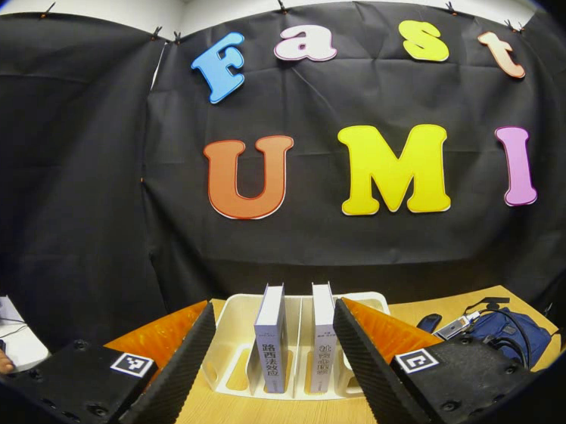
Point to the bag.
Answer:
[510, 331]

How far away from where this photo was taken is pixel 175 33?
2.502 feet

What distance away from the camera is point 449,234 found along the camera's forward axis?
23.35 inches

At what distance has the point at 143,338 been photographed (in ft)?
0.282

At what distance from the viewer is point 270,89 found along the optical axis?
26.81 inches

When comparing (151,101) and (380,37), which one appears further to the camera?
(151,101)

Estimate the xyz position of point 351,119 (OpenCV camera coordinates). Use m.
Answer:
(0.203, -0.307, 0.633)

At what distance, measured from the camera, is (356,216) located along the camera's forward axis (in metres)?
0.670

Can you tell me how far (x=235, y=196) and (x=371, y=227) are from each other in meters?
0.420

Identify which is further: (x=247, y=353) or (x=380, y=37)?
(x=380, y=37)

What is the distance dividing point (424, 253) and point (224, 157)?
0.696m

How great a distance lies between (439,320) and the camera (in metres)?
0.465

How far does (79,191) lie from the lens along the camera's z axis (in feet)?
1.744

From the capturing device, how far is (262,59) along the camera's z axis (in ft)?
2.235

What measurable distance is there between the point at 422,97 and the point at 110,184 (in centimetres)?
105.0

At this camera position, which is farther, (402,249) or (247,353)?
(402,249)

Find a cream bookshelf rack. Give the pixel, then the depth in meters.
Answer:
(293,372), 0.387 meters

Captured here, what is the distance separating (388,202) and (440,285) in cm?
37.0

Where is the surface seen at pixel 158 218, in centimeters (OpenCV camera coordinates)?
(-43.4, 3.1, 75.7)
